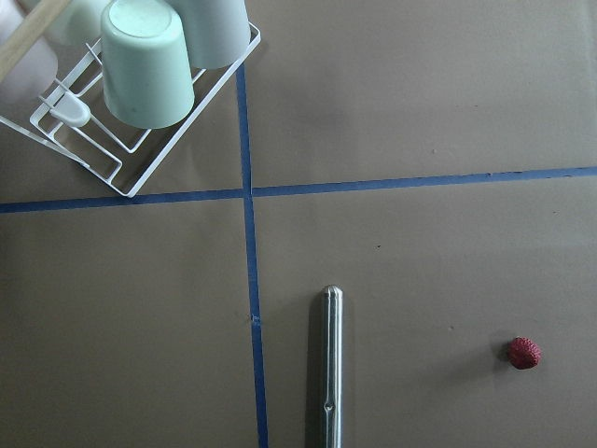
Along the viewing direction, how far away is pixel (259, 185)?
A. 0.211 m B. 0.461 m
B
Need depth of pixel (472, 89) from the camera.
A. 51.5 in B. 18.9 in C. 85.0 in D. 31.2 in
B
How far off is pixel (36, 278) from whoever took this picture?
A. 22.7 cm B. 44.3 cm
B
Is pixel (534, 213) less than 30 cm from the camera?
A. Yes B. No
B
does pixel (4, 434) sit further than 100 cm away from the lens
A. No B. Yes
A
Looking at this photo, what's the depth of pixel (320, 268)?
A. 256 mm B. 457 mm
B
